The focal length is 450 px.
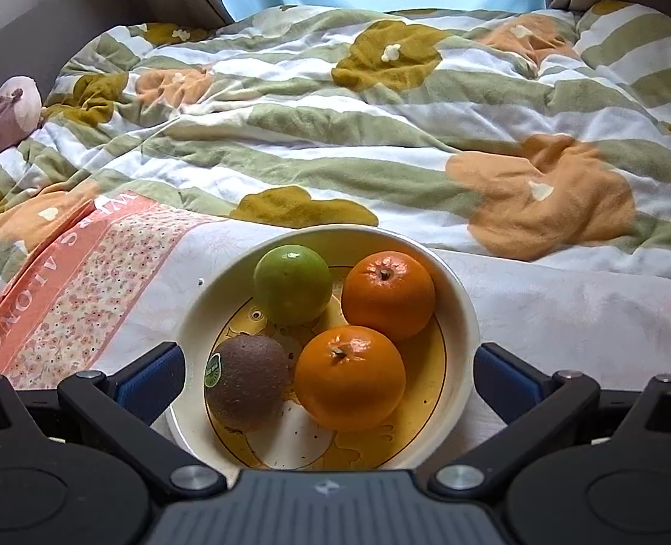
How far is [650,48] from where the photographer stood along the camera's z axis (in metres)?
0.67

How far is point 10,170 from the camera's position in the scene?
90.7 centimetres

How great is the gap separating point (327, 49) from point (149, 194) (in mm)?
532

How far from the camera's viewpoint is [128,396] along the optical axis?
0.317 feet

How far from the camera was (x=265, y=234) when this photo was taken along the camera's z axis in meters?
0.42

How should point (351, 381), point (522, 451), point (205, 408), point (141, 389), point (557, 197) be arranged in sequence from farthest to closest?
point (557, 197) > point (205, 408) > point (351, 381) > point (141, 389) > point (522, 451)

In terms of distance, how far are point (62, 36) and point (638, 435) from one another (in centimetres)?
169.8

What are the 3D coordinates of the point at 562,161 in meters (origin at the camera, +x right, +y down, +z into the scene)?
(0.348, -0.164, 0.614)

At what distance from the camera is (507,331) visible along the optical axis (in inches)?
11.13

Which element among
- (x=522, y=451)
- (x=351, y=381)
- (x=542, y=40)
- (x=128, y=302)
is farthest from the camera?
(x=542, y=40)

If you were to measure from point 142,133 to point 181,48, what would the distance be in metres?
0.43

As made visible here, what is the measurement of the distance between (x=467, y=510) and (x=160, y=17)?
1810 mm

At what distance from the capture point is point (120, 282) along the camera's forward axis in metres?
0.40

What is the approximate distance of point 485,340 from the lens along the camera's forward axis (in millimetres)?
283

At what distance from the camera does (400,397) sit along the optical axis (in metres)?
0.24

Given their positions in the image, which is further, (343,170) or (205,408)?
(343,170)

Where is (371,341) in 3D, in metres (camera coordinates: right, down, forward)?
(0.020, 0.037, 0.242)

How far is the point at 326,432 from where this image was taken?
26.2cm

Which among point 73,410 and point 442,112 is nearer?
point 73,410

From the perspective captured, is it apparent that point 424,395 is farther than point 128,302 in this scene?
No

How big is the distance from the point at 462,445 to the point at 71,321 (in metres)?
0.36

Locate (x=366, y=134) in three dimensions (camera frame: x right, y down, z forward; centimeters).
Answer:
(5.5, -23.9, 76.0)

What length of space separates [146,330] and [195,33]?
141.5 cm
